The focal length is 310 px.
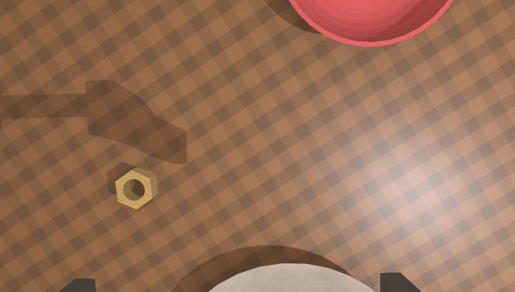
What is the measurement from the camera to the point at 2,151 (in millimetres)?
242

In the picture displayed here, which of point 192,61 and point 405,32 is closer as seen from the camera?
point 405,32

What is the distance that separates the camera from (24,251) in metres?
0.25

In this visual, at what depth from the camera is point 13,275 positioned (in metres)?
0.25

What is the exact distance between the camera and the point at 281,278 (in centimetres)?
23.3

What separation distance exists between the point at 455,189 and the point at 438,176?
0.058 ft

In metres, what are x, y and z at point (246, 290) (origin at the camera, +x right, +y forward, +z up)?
(-0.008, 0.237, -0.110)

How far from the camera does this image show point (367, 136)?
238 millimetres

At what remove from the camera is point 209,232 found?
24.7cm

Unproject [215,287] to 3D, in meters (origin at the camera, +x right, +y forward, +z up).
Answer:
(-0.031, 0.228, -0.103)

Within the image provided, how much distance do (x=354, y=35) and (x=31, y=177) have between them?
264mm

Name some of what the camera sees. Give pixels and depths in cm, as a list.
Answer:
- nut (129, 195): 23.7 cm

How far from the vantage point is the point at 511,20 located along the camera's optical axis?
22.8 cm

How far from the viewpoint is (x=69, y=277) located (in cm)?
25.2

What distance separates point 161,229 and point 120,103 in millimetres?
102

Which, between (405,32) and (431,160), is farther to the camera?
(431,160)

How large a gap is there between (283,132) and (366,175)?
0.07m
